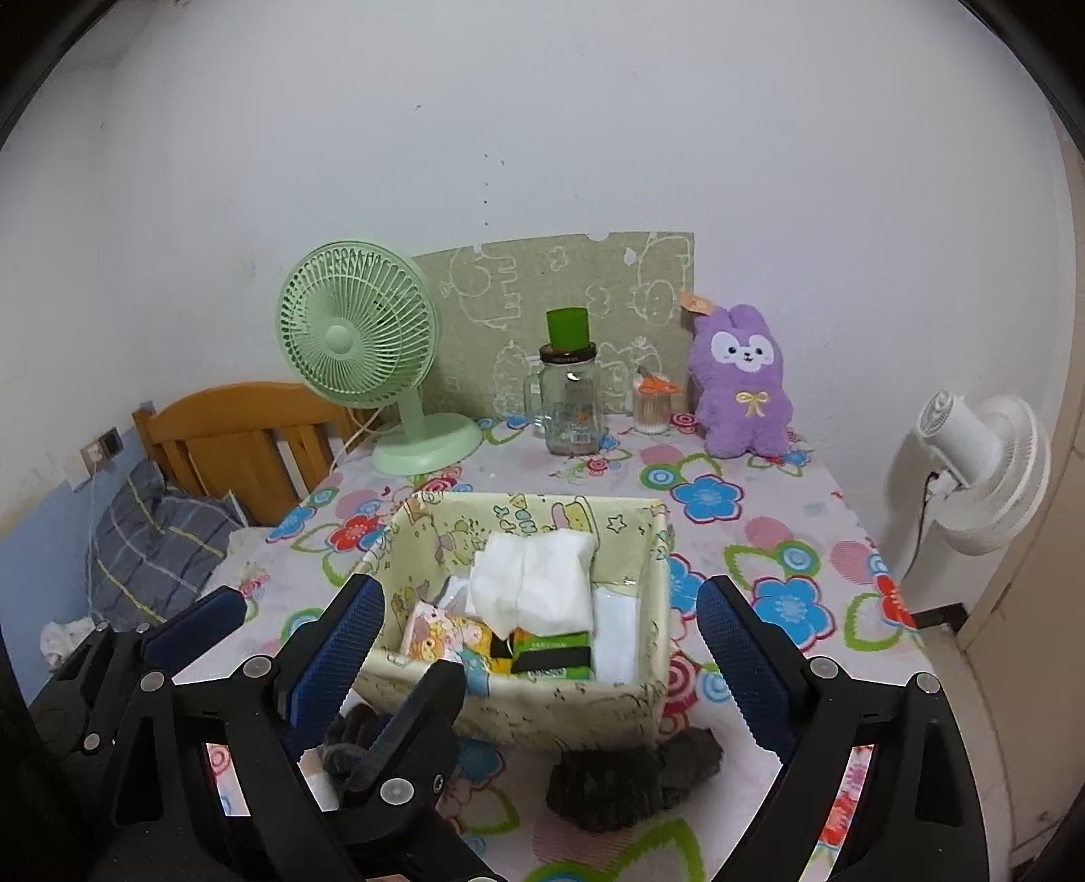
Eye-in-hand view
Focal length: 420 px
Query: If the purple plush and the green lid traded places in a tray, with the purple plush moving to where the green lid is, which way in the image would the purple plush move, left or right?
A. right
B. left
Result: B.
Query: After a left-right flip of the picture, where would the green desk fan sit relative to the green lid: right or left?
A. right
B. left
Result: A.
Query: To find the purple plush in a copy of this photo rotated 180 degrees, should you look on the right or left?
A. right
B. left
Result: B.
Query: For a close-range photo scan at the same distance, which of the green lid or the purple plush would take fewer shots to cover completely?
A. the green lid
B. the purple plush
Result: A.
Query: If an opening were sized for the green lid but the purple plush needed to pass through, would it be too narrow or too wide?
A. too narrow
B. too wide
Result: A.
